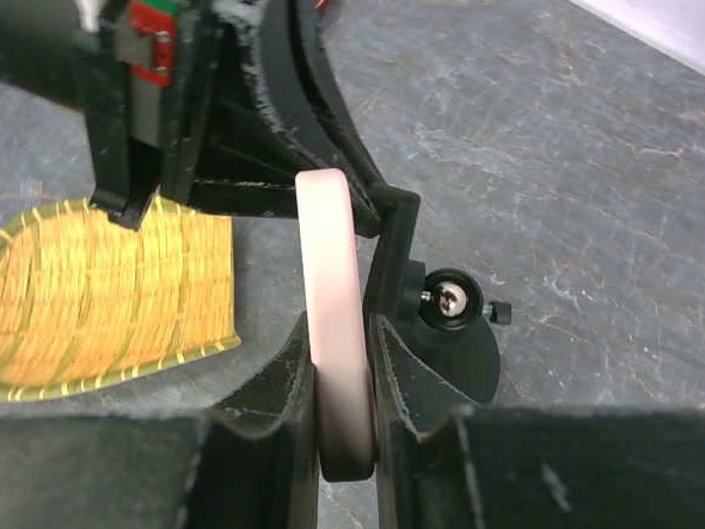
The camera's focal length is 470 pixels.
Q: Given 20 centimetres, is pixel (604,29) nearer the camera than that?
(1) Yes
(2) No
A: 2
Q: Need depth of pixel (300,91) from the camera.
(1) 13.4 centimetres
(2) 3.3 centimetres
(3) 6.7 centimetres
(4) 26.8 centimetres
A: 1
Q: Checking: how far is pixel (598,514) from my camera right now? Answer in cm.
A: 3.0 centimetres
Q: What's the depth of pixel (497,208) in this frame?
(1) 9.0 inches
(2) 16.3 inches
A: 2
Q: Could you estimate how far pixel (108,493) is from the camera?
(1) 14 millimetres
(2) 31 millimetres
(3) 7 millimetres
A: 2
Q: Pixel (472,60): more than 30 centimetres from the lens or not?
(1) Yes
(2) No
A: 1
